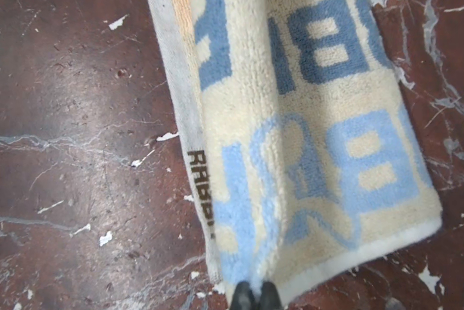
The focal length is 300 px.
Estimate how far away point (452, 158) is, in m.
0.172
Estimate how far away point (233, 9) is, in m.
0.117
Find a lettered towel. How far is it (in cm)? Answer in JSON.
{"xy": [314, 194], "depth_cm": 14.4}
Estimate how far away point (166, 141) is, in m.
0.174
